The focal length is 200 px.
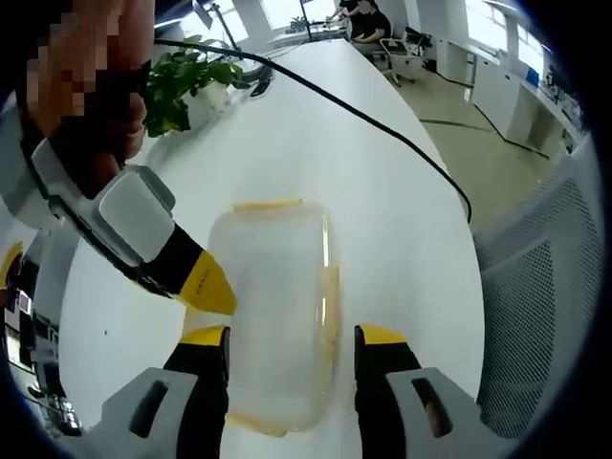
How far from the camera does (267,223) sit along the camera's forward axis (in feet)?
0.833

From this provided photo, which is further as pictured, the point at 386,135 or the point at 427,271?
the point at 386,135

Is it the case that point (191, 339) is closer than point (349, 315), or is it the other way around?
point (191, 339)

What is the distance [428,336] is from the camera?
0.479ft

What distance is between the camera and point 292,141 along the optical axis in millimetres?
331

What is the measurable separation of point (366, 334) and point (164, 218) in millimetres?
104

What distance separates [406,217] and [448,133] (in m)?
1.898

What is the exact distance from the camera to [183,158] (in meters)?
0.425

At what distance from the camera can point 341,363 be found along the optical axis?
156 mm

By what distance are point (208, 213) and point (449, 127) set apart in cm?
215.3

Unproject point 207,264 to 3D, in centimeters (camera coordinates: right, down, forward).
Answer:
(-4.1, 1.4, 8.0)

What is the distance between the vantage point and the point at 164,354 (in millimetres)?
192

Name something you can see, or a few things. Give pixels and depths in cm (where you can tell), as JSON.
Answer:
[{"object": "green potted plant", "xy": [187, 81], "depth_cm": 33.5}, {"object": "long white worktop", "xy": [382, 219], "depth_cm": 21.8}, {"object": "clear plastic food container", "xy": [274, 316]}, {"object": "black cable", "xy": [374, 122]}]

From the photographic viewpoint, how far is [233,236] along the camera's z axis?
257 mm

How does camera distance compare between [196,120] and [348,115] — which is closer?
[348,115]

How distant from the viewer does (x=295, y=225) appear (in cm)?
24.2

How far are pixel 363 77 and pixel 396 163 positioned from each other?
1.257 feet

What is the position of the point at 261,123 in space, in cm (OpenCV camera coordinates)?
(-8.8, -23.7, 39.5)
